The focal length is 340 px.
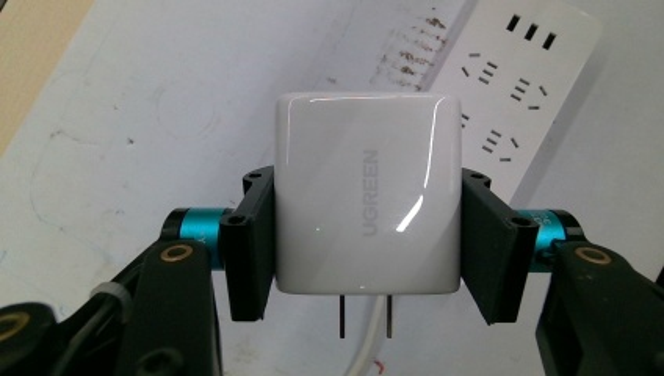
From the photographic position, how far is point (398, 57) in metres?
0.272

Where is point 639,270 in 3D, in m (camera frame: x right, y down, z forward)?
(0.233, 0.062, 0.256)

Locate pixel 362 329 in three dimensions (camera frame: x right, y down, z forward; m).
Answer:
(0.023, 0.110, 0.262)

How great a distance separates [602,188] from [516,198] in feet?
0.217

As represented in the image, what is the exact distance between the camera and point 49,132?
0.936 ft

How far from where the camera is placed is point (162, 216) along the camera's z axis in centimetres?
27.5

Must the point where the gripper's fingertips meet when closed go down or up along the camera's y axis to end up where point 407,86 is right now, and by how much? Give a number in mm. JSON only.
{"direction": "up", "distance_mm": 88}

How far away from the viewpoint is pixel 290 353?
10.40 inches

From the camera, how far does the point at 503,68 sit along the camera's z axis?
23.9 cm

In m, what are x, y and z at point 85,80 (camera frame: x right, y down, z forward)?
(-0.209, -0.091, 0.286)

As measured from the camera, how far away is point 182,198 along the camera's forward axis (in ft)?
0.904

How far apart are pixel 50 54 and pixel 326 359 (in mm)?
345

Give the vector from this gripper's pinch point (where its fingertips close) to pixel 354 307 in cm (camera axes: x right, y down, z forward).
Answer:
(0.8, 8.6, 15.1)

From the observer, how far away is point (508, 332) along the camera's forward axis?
0.844ft

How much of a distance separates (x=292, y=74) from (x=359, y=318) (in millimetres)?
201

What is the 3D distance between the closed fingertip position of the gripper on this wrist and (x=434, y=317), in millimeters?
187

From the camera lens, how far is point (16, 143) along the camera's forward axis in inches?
11.28

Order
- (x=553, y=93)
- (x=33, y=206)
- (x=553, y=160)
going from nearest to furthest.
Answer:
(x=553, y=93) < (x=553, y=160) < (x=33, y=206)

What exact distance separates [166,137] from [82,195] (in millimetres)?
86

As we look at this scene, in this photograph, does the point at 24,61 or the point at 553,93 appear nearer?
the point at 553,93

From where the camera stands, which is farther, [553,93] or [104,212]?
[104,212]

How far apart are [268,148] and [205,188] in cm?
6.1

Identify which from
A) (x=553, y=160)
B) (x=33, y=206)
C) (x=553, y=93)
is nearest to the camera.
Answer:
(x=553, y=93)

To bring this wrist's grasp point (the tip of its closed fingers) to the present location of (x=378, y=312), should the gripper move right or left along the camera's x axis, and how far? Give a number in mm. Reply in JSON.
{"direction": "right", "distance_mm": 25}

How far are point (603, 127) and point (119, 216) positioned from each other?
392mm

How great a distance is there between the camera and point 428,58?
0.888 ft
